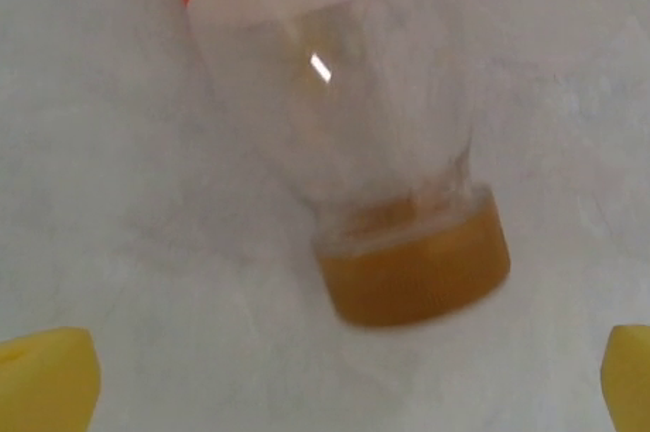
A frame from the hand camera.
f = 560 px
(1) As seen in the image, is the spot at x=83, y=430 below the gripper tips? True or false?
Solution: True
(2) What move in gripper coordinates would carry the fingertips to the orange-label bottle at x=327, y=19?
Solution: Left 0.4 centimeters, up 4.9 centimeters, forward 3.4 centimeters
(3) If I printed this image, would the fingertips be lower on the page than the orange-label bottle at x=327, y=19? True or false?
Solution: True
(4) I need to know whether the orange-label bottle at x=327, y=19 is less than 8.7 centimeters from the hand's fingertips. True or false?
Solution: True
